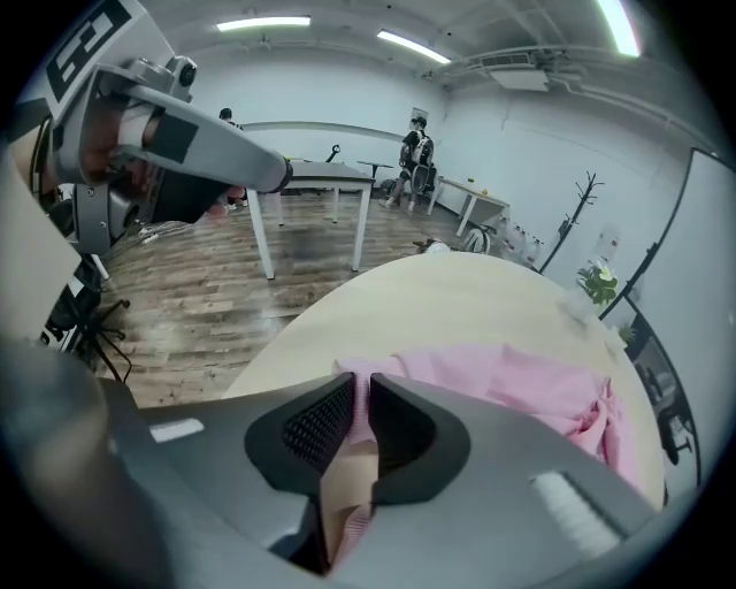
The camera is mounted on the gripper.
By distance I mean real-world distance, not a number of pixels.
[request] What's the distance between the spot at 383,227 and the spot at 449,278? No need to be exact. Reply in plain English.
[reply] Around 2.2 m, point to point.
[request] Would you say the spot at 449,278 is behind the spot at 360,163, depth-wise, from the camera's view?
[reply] no
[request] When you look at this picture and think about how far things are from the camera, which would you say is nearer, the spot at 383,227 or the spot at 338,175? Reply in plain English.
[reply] Pretty sure it's the spot at 338,175.
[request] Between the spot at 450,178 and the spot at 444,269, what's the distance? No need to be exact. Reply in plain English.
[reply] Roughly 4.4 m.
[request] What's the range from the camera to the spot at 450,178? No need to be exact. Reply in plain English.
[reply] Looks like 3.4 m.
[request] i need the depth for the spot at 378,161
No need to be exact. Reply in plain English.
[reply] Depth: 3.6 m.
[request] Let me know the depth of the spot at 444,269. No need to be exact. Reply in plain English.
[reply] I'd estimate 0.3 m.
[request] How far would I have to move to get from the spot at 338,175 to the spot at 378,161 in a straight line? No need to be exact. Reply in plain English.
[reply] My estimate is 3.6 m.
